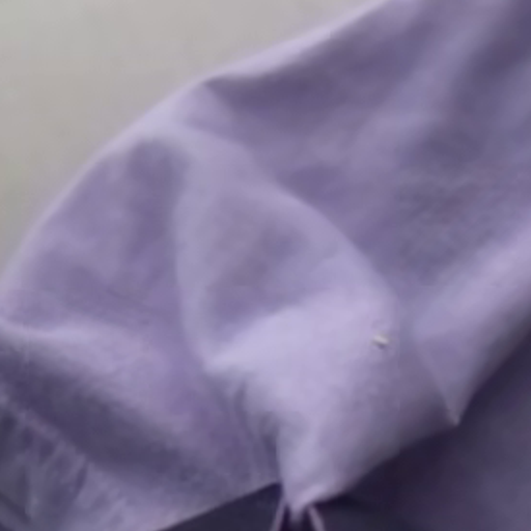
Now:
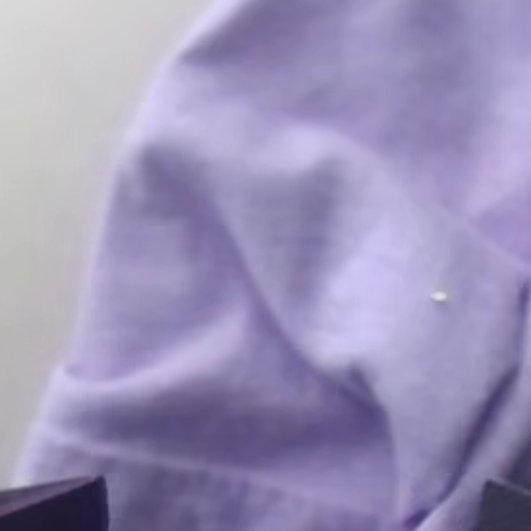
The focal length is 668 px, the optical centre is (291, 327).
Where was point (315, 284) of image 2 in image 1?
moved
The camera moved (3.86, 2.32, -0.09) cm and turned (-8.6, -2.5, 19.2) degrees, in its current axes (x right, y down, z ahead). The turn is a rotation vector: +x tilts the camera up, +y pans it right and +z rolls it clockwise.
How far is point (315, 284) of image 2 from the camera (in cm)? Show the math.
In image 1: it moved, so can't triangulate
Estimated depth ≈ 14.1 cm
